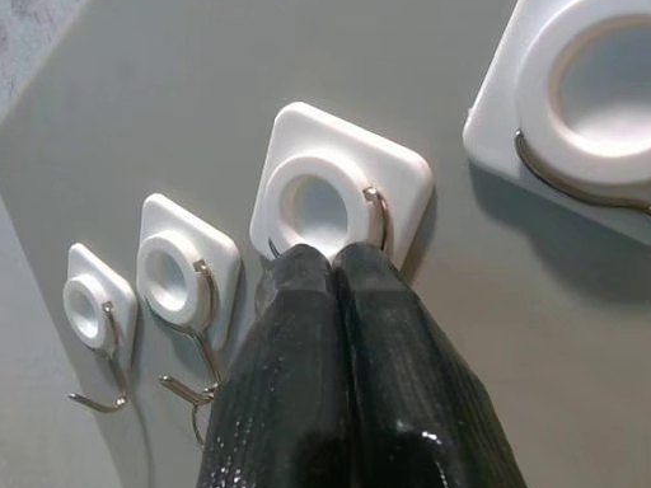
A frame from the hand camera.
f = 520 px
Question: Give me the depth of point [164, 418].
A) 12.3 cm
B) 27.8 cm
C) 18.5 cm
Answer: C) 18.5 cm

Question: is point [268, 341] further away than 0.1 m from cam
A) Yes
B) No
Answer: B) No

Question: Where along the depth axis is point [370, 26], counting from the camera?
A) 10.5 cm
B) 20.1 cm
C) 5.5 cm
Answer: A) 10.5 cm

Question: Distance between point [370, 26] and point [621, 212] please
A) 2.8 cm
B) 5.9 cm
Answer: B) 5.9 cm

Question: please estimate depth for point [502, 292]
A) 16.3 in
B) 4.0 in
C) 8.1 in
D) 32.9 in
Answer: B) 4.0 in

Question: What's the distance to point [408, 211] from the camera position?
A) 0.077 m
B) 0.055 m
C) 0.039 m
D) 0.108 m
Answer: D) 0.108 m

